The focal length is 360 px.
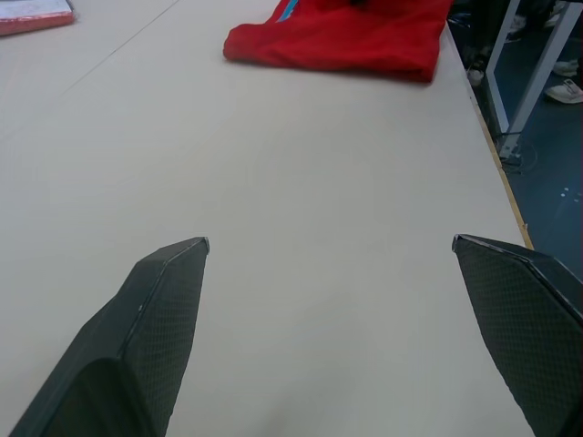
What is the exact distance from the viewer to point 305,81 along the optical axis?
33.8 centimetres

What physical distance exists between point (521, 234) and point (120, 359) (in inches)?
8.63

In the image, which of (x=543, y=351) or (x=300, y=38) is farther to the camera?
(x=300, y=38)

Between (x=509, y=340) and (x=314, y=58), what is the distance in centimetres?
33.2

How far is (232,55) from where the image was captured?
376 mm

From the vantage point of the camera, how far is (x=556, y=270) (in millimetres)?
69

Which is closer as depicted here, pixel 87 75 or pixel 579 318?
pixel 579 318

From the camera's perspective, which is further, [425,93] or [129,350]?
[425,93]

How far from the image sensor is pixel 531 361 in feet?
0.23

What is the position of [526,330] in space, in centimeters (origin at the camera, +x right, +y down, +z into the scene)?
(4.7, 2.2, 7.0)

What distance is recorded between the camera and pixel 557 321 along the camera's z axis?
0.204ft

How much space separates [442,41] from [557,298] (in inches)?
15.87

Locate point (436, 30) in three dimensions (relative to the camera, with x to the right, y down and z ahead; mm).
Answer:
(156, -202, 380)

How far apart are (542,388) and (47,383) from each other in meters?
0.09

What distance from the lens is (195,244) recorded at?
9.1 centimetres

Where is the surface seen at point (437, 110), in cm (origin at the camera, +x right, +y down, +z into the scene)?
(12.3, -9.0, 29.9)

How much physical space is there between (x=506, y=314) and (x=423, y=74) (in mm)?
311

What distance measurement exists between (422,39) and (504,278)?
36.3 centimetres

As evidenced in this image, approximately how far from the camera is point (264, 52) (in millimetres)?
369

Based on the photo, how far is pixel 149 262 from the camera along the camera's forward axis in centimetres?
7.4

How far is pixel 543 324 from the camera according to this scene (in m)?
0.07
